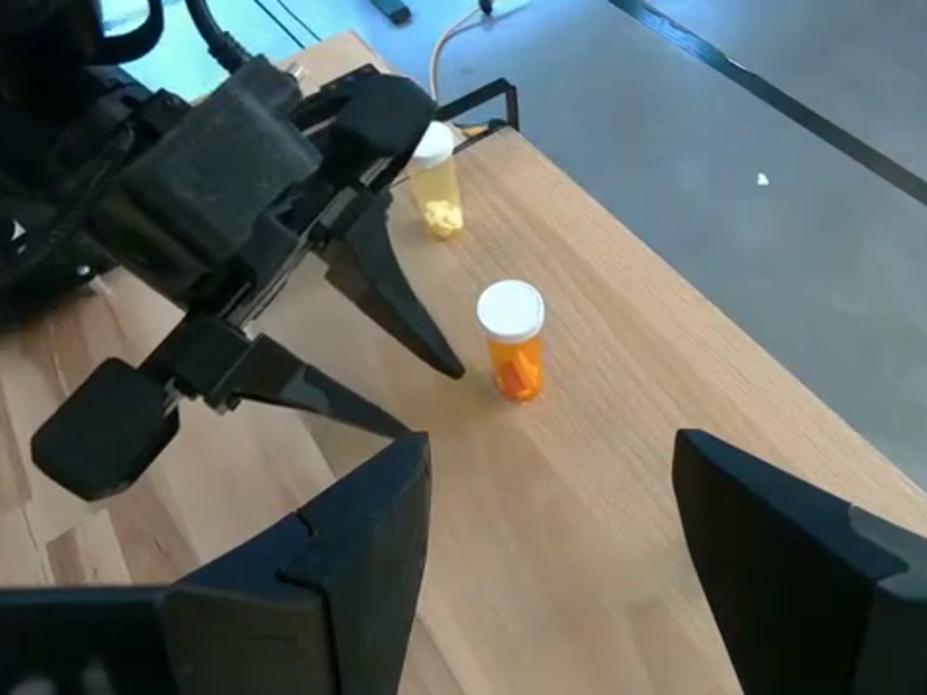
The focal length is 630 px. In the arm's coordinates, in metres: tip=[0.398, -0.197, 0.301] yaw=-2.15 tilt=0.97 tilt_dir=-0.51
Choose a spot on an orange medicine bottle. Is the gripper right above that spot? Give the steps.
Orange medicine bottle: at (510, 302)
Where the gripper would land: (571, 629)
Offset right in the image ~ -0.016 m
Offset up in the image ~ 0.103 m
Image right, in the arm's axes = (cos(yaw), sin(yaw)) = (cos(-2.15), sin(-2.15)) = (-0.547, -0.837)
Image up, in the arm's axes = (-sin(yaw), cos(yaw)) = (0.837, -0.547)
Move = offset right * image right + offset up * image up = -0.016 * (-0.547, -0.837) + 0.103 * (0.837, -0.547) = (0.095, -0.043) m
Goal = tip + move = (0.398, -0.197) + (0.095, -0.043) = (0.493, -0.240) m
Distance to move = sqrt(0.095**2 + (-0.043)**2) = 0.104 m
Lined up (within 0.02 m)? 0.104 >= 0.02, so no
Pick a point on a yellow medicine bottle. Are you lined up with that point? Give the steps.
Yellow medicine bottle: at (433, 165)
Where the gripper would land: (571, 629)
Offset right in the image ~ -0.056 m
Offset up in the image ~ 0.202 m
Image right, in the arm's axes = (cos(yaw), sin(yaw)) = (cos(-2.15), sin(-2.15)) = (-0.547, -0.837)
Image up, in the arm's axes = (-sin(yaw), cos(yaw)) = (0.837, -0.547)
Move = offset right * image right + offset up * image up = -0.056 * (-0.547, -0.837) + 0.202 * (0.837, -0.547) = (0.200, -0.064) m
Goal = tip + move = (0.398, -0.197) + (0.200, -0.064) = (0.598, -0.261) m
Distance to move = sqrt(0.200**2 + (-0.064)**2) = 0.210 m
Lined up (within 0.02 m)? 0.210 >= 0.02, so no
